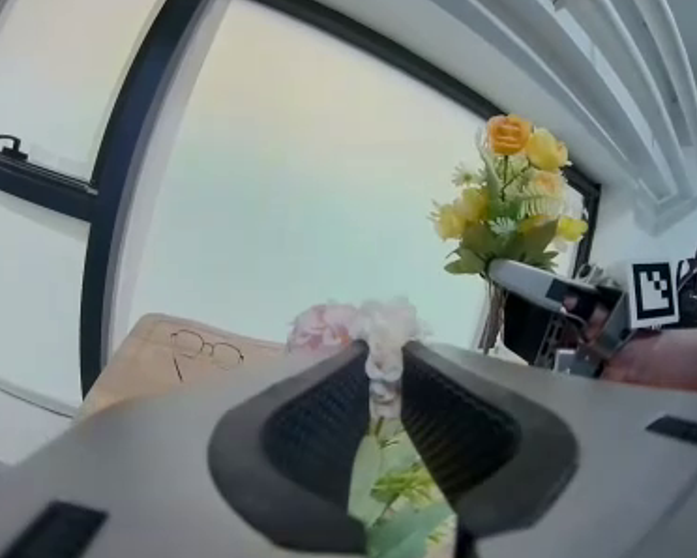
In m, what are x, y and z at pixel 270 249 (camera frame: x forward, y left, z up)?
(0.977, 0.271, 0.095)

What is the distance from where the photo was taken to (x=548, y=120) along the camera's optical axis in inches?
40.34

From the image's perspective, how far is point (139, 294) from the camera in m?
0.869

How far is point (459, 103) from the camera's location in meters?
1.055

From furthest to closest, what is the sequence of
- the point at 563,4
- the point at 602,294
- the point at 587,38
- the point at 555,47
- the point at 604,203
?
the point at 604,203
the point at 555,47
the point at 587,38
the point at 563,4
the point at 602,294

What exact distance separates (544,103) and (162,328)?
154.7cm

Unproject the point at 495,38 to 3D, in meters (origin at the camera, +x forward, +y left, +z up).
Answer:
(0.674, -0.519, 0.828)

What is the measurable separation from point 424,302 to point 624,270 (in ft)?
3.565

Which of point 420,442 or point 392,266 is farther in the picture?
point 392,266

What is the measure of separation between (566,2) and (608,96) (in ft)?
2.362

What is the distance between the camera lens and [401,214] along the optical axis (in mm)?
1115

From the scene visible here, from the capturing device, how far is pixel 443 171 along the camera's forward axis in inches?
44.56

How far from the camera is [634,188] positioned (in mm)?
1354

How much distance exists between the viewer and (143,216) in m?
0.807

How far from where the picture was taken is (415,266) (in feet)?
3.962

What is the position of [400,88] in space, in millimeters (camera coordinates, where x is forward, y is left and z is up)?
(955, -202, 764)

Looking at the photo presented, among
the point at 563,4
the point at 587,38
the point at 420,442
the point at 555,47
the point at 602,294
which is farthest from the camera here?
the point at 555,47

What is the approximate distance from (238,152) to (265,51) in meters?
0.378

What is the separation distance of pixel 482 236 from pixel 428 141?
1005mm

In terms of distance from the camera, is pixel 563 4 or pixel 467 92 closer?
pixel 563 4

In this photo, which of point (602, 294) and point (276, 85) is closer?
point (602, 294)

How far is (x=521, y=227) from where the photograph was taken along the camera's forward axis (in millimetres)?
219

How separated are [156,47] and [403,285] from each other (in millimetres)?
1242
